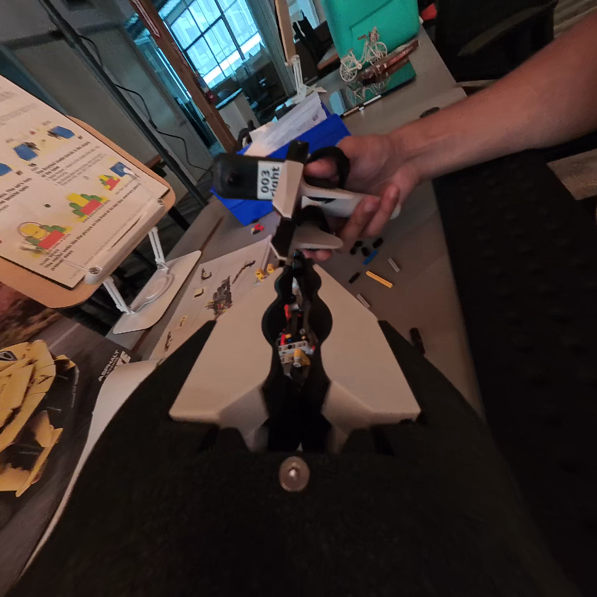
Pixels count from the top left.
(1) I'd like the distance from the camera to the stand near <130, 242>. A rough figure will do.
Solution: 0.44 m
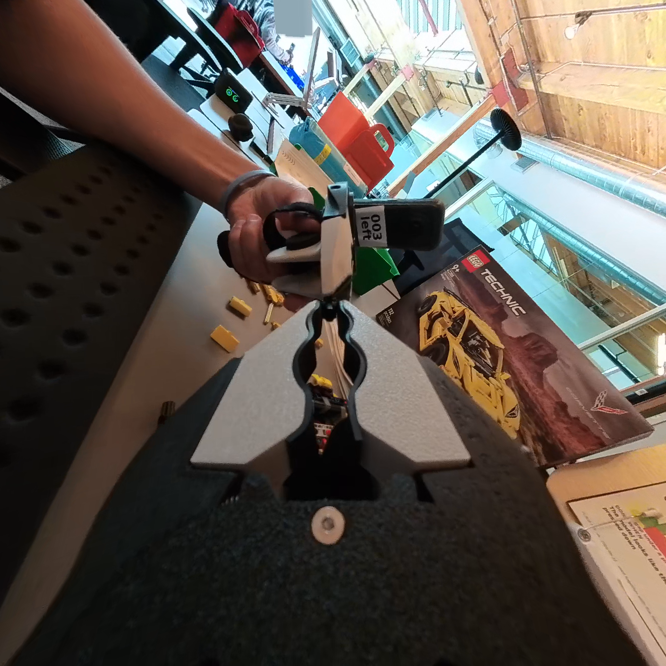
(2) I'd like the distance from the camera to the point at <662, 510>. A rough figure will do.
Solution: 0.33 m
